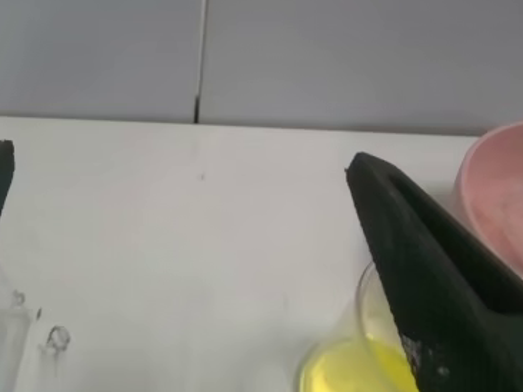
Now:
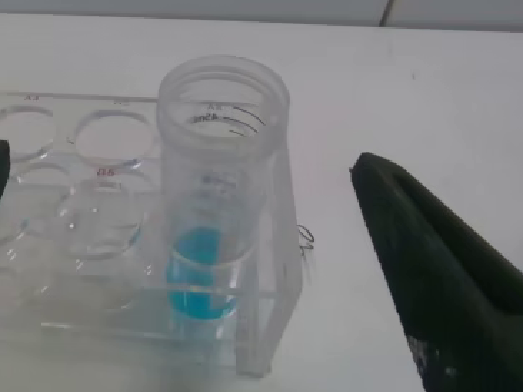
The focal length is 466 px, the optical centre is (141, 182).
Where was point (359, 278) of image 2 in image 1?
[95, 374]
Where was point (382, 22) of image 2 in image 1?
[195, 118]
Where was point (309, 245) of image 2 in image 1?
[63, 345]
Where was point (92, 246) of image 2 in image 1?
out of view
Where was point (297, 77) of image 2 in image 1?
[106, 178]
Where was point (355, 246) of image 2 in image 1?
[101, 345]
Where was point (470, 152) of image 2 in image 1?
[224, 253]
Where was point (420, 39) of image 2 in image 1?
[223, 135]
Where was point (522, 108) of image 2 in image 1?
[282, 207]
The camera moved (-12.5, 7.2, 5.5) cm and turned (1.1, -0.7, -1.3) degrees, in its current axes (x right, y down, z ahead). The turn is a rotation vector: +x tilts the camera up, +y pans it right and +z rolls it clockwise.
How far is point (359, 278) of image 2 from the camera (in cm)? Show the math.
Same point in image 1: (95, 374)
Lens distortion: small
Without the rotation = (95, 374) rotated by (-1.1, 0.7, 1.3) degrees = (96, 383)
Shift in x = 96 - 359 = -263 px
Pixels from centre = 96 - 141 = -45 px
Depth = (focal length × move right - pixels from centre × move ahead) / shift = (466 × (-12.5) - (-45) × 5.5) / (-263) = (-5825 - (-247.5)) / (-263) = -5577.5 / (-263) = 21.2 cm
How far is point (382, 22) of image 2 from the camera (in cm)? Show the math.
Same point in image 1: (195, 118)
Lens distortion: small
Without the rotation = (195, 118) rotated by (-1.1, 0.7, 1.3) degrees = (202, 128)
Shift in x = 202 - 382 = -180 px
Pixels from centre = 202 - 141 = 61 px
Depth = (focal length × move right - pixels from centre × move ahead) / shift = (466 × (-12.5) - 61 × 5.5) / (-180) = (-5825 - 335.5) / (-180) = -6160.5 / (-180) = 34.2 cm
